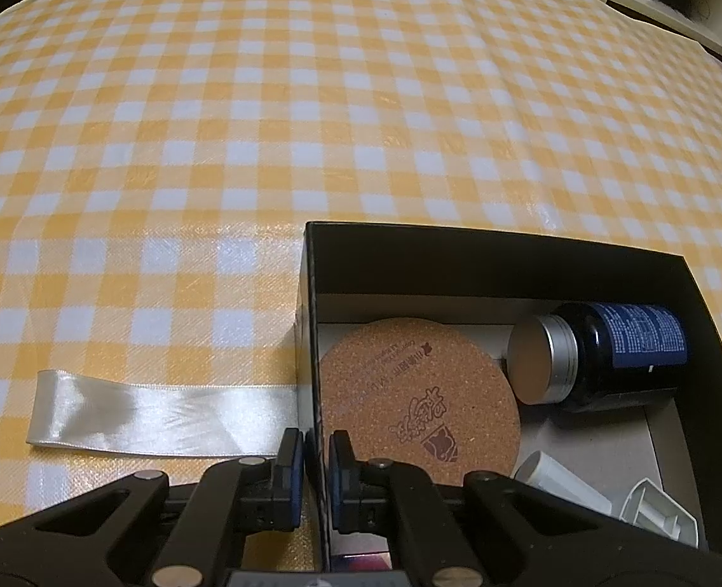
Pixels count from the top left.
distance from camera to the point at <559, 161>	33.0 centimeters
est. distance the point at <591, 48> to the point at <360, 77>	31.4 centimeters
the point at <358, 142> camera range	29.5 centimeters
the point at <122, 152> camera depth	25.7 centimeters
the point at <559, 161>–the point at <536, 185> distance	4.4 centimeters
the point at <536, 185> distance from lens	30.9 centimeters
